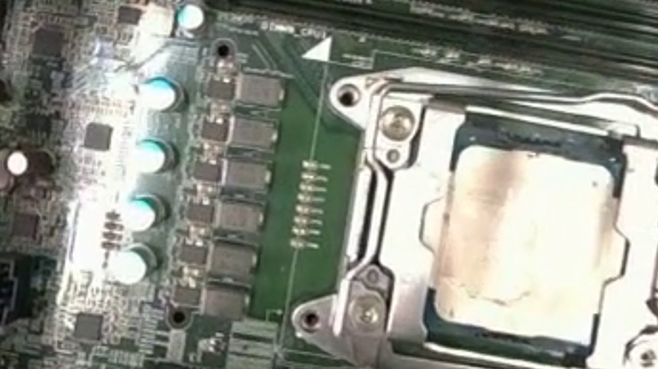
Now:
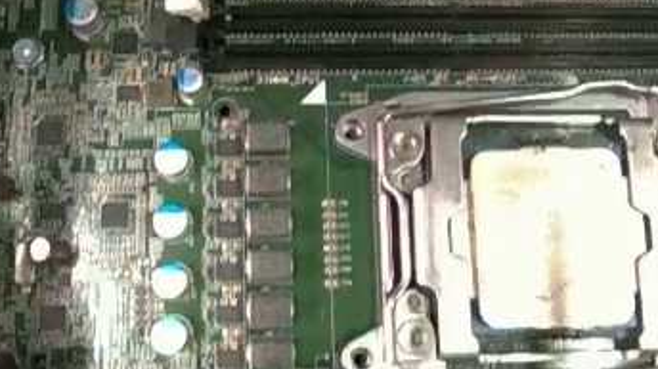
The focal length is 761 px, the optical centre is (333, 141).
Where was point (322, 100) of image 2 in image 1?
[324, 57]
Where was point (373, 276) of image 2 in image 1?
[340, 245]
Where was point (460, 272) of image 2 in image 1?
[424, 260]
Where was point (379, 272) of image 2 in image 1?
[346, 242]
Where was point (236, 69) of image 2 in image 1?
[241, 11]
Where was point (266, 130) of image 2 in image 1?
[258, 83]
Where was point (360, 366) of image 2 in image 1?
[309, 327]
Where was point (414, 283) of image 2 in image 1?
[376, 261]
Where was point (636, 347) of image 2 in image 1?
[582, 365]
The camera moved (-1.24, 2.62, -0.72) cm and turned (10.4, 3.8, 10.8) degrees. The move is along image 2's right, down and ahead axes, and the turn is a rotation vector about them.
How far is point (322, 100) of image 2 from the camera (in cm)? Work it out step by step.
Same point in image 1: (324, 57)
Lens distortion: small
Without the rotation = (324, 57) rotated by (-10.4, -3.8, -10.8) degrees = (271, 203)
Parallax in y = 203 - 100 = 103 px
Pixels from centre = 203 - 141 = 62 px
Depth = (focal length * move down - pixels from centre * move ahead) / parallax = (761 * 2.62 - 62 * (-0.72)) / 103 = (1993.82 - (-44.64)) / 103 = 2038.46 / 103 = 19.8 cm
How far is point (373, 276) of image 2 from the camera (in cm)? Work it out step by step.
Same point in image 1: (340, 245)
Lens distortion: small
Without the rotation = (340, 245) rotated by (-10.4, -3.8, -10.8) degrees = (322, 392)
Parallax in y = 392 - 276 = 116 px
Pixels from centre = 392 - 141 = 251 px
Depth = (focal length * move down - pixels from centre * move ahead) / parallax = (761 * 2.62 - 251 * (-0.72)) / 116 = (1993.82 - (-180.72)) / 116 = 2174.54 / 116 = 18.7 cm
